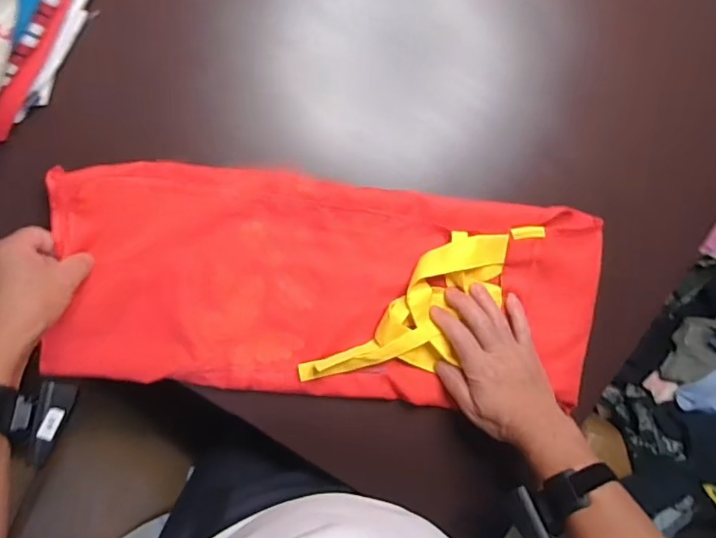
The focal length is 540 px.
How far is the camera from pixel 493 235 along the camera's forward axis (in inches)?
23.46

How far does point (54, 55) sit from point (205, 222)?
21.3 cm

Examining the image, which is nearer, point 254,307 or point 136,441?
point 254,307

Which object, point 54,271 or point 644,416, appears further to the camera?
point 644,416

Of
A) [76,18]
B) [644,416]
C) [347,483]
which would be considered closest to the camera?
[76,18]

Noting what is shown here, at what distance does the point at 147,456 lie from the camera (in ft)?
2.887

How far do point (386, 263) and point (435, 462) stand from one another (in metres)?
0.244

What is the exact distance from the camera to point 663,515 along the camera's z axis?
0.787m

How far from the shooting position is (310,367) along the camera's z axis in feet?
1.875

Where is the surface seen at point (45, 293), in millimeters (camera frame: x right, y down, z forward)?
(-278, 22, 470)

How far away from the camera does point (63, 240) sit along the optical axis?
530 millimetres

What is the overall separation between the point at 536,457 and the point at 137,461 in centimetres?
66.6

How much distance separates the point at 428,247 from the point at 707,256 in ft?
1.739

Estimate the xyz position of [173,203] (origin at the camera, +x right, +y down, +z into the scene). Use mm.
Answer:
(-193, -68, 561)

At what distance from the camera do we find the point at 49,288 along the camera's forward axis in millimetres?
473

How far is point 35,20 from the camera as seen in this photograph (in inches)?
19.14

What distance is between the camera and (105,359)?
21.48 inches

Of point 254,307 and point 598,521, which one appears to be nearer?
point 598,521

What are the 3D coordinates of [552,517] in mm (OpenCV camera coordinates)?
(183, 234, 500)

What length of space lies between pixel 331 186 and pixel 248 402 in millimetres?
253

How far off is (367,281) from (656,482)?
56.4 cm

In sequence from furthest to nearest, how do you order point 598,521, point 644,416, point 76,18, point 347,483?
point 644,416, point 347,483, point 76,18, point 598,521

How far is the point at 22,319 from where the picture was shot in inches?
17.75
